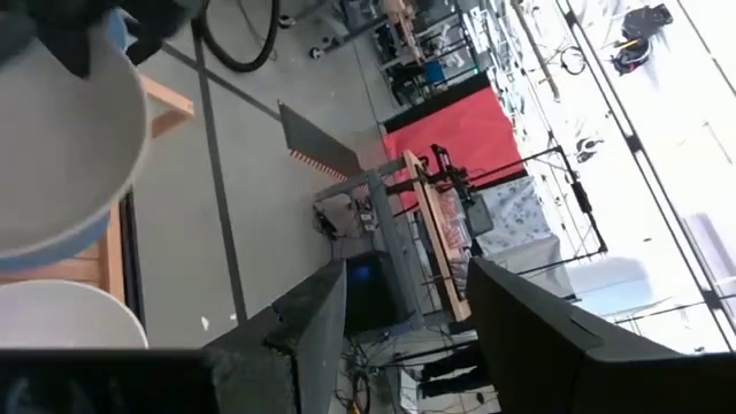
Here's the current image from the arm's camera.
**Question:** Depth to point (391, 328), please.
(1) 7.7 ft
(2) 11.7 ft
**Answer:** 1

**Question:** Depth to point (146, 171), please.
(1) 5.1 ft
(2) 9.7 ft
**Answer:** 1

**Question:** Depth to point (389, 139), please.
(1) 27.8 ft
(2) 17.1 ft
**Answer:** 2

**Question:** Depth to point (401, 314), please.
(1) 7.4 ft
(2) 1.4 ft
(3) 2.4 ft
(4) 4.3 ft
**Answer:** 1

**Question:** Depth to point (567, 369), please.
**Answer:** 0.2 ft

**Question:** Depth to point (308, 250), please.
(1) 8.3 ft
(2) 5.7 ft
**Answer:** 1

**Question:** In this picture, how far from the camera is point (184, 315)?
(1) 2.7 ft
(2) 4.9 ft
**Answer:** 2

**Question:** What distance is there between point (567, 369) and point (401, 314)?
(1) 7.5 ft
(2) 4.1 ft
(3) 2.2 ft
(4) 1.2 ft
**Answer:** 1

